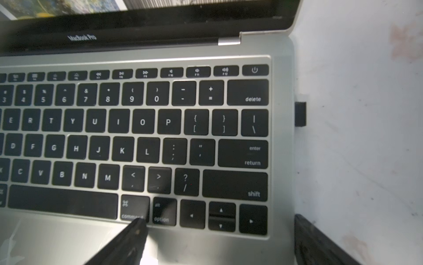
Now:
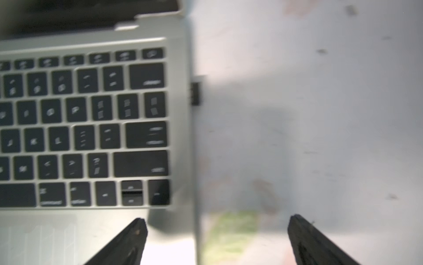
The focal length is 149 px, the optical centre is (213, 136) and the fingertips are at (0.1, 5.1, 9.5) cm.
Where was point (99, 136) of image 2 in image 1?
[190, 151]
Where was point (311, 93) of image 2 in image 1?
out of view
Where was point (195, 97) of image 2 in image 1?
[298, 118]
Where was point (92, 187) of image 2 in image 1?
[178, 205]
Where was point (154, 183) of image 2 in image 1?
[249, 209]
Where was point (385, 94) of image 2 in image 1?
out of view
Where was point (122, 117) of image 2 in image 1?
[216, 133]
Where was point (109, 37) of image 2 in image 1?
[209, 52]
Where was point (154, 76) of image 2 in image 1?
[256, 93]
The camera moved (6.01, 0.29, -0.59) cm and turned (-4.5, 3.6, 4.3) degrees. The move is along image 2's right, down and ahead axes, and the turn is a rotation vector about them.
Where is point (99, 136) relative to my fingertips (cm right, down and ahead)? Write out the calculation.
In image 1: (190, 151)
Lens distortion: small
Without the rotation = (190, 151) rotated by (4.5, -3.6, -4.3) degrees = (181, 141)
Parallax in x = 181 - 99 = 82 px
Pixels from centre = 181 - 213 = -32 px
Depth = (focal length * move right - pixels from centre * move ahead) / parallax = (149 * 6.01 - (-32) * (-0.59)) / 82 = (895.49 - 18.88) / 82 = 876.61 / 82 = 10.7 cm
Right of the camera = (x - centre x) * depth / focal length = (99 - 213) * 10.7 / 149 = -8.2 cm
Down from the camera = (y - centre y) * depth / focal length = (136 - 136) * 10.7 / 149 = 0.0 cm
From the fingertips = (right, down, depth) - fingertips = (-8.2, 0.0, 10.7) - (0.1, 5.1, 9.5) = (-8.3, -5.1, 1.2) cm
Would the fingertips close on that exact spot? no
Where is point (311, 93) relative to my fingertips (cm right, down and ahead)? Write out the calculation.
In image 1: out of view, so can't triangulate
Depth by eye ≈ 10.3 cm
Right of the camera ≈ 6.8 cm
Down from the camera ≈ -2.8 cm
From the fingertips = (right, down, depth) - fingertips = (6.8, -2.8, 10.3) - (0.1, 5.1, 9.5) = (6.7, -7.9, 0.8) cm
Would the fingertips close on that exact spot? no
